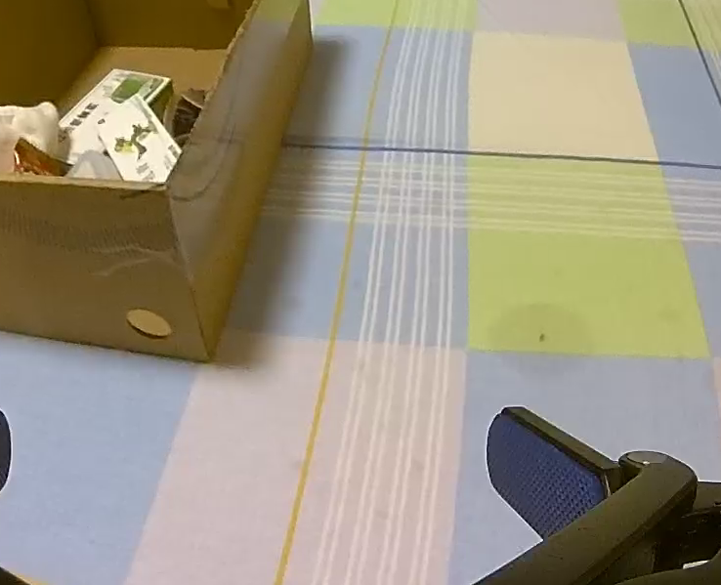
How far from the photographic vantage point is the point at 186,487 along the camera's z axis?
351mm

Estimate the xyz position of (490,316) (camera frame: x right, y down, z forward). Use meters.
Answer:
(0.076, 0.015, 0.423)

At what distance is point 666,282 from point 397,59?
0.994 ft

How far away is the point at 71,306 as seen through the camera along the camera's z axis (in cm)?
37.9

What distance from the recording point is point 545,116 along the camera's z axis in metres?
0.55

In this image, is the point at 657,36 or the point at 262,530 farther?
the point at 657,36

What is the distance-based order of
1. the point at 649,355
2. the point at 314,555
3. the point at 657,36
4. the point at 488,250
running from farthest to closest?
the point at 657,36 → the point at 488,250 → the point at 649,355 → the point at 314,555

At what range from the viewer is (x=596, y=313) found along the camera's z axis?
423 millimetres

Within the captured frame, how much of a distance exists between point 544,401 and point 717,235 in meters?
0.19

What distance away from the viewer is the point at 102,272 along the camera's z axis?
0.35m

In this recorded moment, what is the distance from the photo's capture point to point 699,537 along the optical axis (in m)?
0.08

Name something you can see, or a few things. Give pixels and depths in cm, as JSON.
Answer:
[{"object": "white cloth", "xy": [2, 134], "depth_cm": 42.8}, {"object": "checked tablecloth", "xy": [543, 168], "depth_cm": 50.9}, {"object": "open cardboard box", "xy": [56, 246], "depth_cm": 34.0}]

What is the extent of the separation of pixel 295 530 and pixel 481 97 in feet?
1.23

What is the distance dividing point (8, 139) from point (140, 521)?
0.26m

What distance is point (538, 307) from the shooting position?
428 mm

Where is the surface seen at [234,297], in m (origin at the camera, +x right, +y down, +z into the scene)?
(-0.075, 0.003, 0.435)

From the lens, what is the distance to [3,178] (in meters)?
0.31
